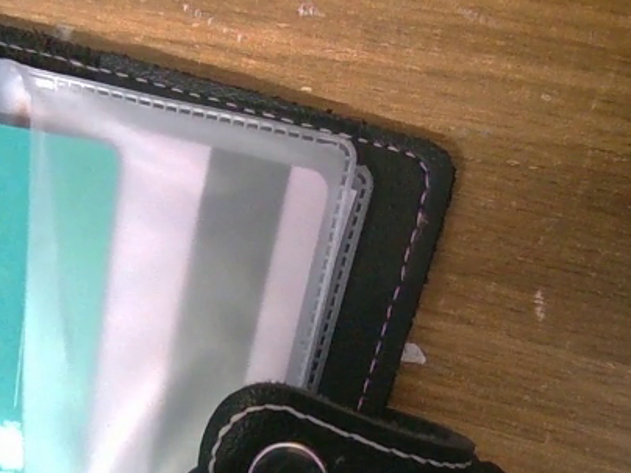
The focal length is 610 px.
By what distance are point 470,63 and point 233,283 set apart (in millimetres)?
49

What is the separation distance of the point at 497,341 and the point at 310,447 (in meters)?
0.03

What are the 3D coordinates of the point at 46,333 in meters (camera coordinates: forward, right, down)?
(0.097, -0.043, 0.015)

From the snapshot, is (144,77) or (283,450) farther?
(144,77)

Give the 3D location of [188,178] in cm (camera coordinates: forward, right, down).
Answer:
(9.4, -1.9, -0.9)

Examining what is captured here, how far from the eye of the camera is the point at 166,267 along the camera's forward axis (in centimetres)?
9.4

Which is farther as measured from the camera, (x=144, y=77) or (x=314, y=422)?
(x=144, y=77)

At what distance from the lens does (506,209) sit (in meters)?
0.09

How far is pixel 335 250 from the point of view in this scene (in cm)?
9.2

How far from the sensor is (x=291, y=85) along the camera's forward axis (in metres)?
0.10

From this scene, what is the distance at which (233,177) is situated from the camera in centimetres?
9.3

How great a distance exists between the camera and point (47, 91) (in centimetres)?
9.8

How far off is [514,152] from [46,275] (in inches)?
2.95

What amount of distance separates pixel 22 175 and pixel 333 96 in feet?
0.16

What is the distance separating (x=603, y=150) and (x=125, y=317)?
0.08 m

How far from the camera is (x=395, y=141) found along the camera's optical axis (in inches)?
3.70

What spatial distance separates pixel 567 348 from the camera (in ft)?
0.30

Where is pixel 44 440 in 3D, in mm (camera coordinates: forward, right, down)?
(98, -44, 33)

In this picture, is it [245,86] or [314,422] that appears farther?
[245,86]

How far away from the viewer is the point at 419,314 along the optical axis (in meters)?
0.10

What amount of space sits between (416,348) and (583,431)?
1.13 inches
